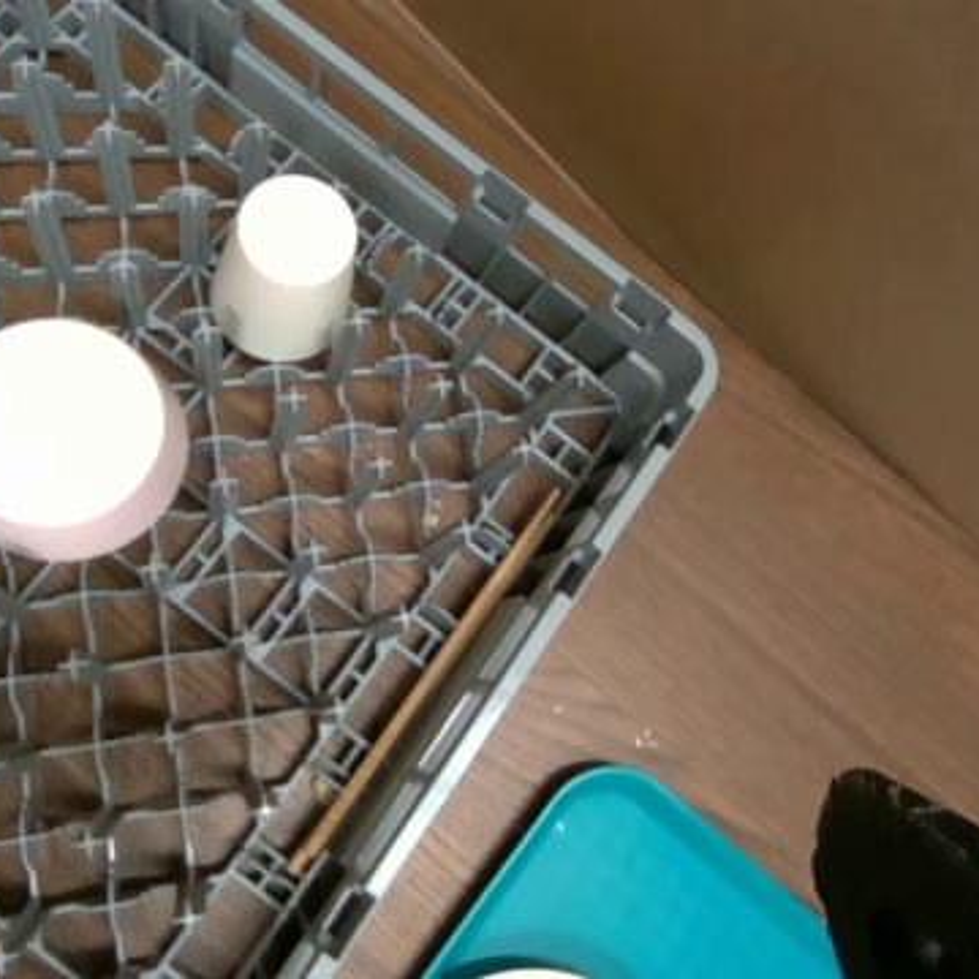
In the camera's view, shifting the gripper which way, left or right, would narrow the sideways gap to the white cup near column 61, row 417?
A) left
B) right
A
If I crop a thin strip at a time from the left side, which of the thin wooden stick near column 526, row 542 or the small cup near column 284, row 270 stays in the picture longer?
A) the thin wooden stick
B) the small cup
A
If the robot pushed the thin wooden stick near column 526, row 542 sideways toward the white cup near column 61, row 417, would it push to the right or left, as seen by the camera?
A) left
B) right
A
